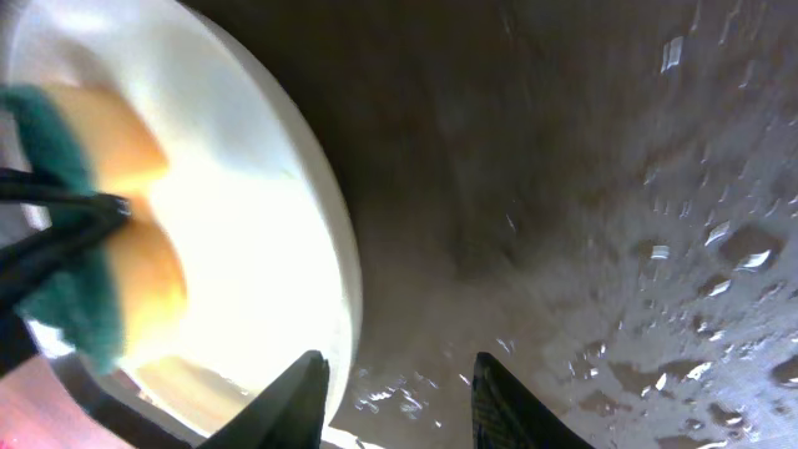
How far are the fingers' ends from the sponge in cm? Just the number.
13.4

